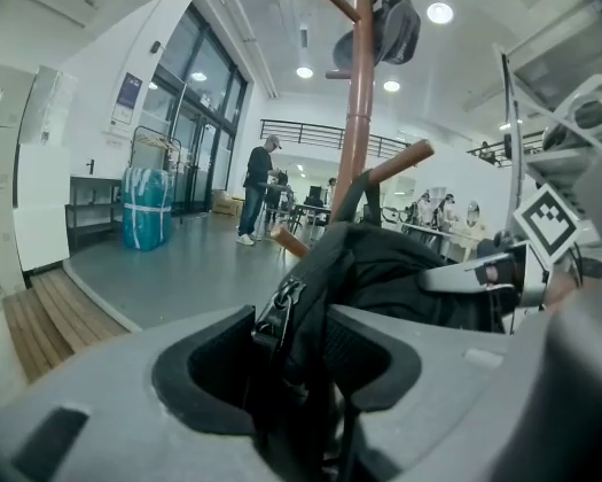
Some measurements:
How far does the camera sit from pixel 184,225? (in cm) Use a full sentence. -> Seen from the camera, pixel 184,225 lies at a depth of 276.2 centimetres.
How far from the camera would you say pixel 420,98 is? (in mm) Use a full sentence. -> Measured from the camera, pixel 420,98 is 3905 millimetres away.
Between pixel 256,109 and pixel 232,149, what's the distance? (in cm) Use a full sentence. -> The actual distance between pixel 256,109 and pixel 232,149 is close to 174.7 centimetres.
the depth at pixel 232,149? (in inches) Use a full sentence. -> Looking through the camera, pixel 232,149 is about 189.0 inches away.
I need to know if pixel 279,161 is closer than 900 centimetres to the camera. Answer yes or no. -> Yes.
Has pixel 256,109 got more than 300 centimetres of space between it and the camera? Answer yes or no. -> Yes.
